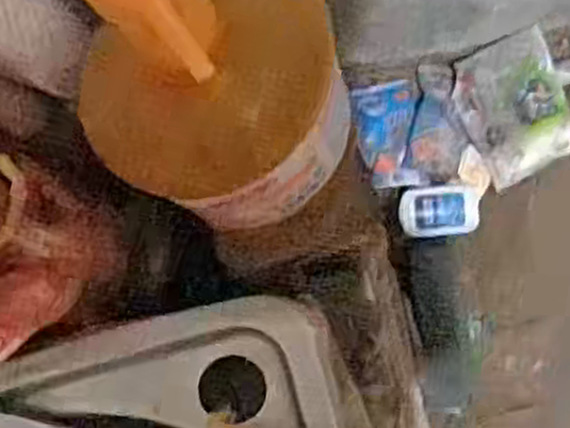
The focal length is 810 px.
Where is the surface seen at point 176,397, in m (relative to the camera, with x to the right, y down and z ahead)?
(-0.049, 0.085, 0.380)

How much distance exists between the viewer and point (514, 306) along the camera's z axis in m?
1.033

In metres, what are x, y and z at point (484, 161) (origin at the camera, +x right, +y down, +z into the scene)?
(0.261, -0.069, 1.042)

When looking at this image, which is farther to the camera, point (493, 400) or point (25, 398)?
point (493, 400)

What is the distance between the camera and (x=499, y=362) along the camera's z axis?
3.372 ft

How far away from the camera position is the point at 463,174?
104.4 centimetres

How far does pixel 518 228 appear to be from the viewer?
1.039m

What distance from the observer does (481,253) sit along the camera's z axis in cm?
104.1

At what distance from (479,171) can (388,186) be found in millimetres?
122

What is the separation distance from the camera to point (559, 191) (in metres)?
1.037

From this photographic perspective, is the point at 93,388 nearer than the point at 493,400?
Yes

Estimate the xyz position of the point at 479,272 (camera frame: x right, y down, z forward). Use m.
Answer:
(0.256, 0.076, 1.039)

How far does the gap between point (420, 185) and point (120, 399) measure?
724 millimetres

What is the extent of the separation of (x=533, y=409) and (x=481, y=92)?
0.418 meters

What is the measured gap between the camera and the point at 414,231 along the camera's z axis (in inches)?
40.95

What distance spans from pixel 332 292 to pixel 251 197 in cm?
18.0

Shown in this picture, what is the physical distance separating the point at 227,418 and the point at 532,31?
2.627 ft

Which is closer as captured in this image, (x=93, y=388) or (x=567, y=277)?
(x=93, y=388)

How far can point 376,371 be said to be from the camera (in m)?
0.568

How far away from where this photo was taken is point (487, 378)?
102.5 centimetres

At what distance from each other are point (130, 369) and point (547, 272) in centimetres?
77.1
